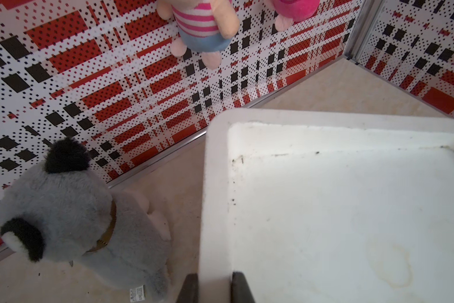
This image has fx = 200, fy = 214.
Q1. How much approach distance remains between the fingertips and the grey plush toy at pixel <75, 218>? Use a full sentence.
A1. Projected onto the approach axis, the distance from the fingertips to the grey plush toy at pixel <75, 218> comes to 4.4 inches.

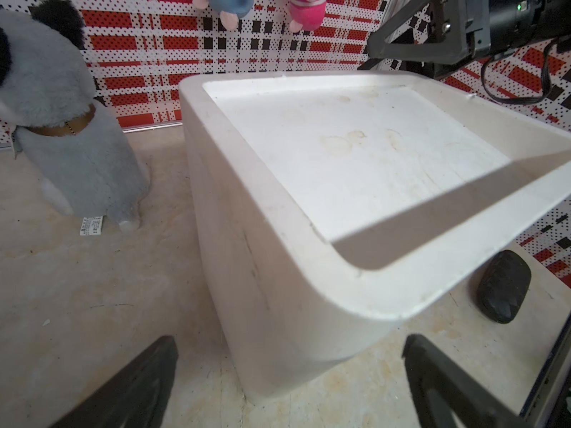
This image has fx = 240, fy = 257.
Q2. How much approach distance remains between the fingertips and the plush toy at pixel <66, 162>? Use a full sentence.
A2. Projected onto the approach axis, the distance from the fingertips to the plush toy at pixel <66, 162> comes to 9.2 inches.

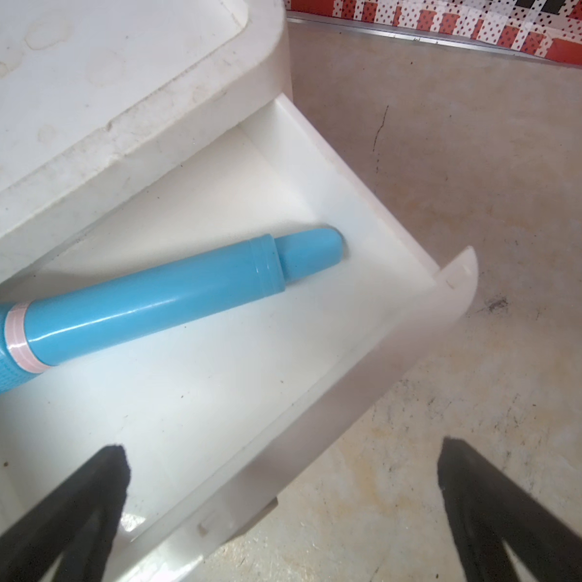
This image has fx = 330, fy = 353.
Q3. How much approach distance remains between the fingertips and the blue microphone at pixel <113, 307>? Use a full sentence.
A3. Projected onto the approach axis, the distance from the fingertips to the blue microphone at pixel <113, 307> comes to 3.3 inches.

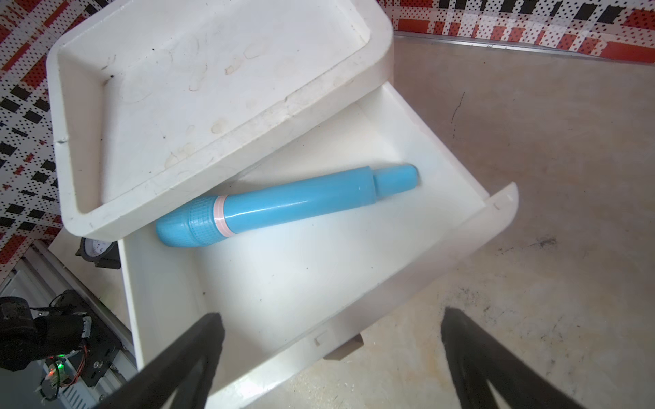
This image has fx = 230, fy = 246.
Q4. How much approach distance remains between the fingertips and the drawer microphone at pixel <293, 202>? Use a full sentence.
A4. Projected onto the approach axis, the distance from the fingertips to the drawer microphone at pixel <293, 202> comes to 4.4 inches.

